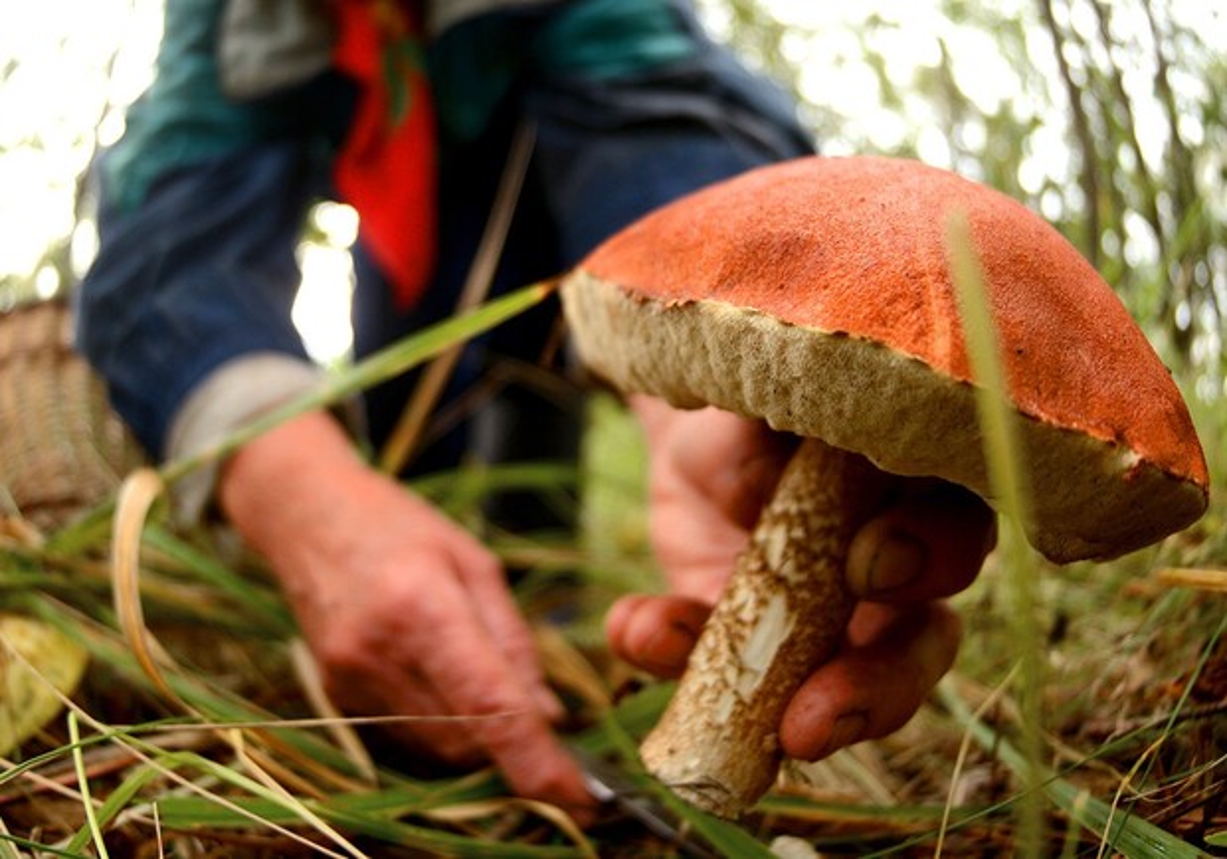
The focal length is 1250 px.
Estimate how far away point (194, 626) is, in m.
0.415
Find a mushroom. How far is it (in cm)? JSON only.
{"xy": [865, 406], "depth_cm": 22.3}
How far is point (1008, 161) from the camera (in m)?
0.388
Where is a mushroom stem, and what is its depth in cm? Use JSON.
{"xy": [764, 634], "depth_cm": 27.7}
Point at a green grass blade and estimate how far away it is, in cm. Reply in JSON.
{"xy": [327, 398], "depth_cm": 34.5}
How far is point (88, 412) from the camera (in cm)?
49.0
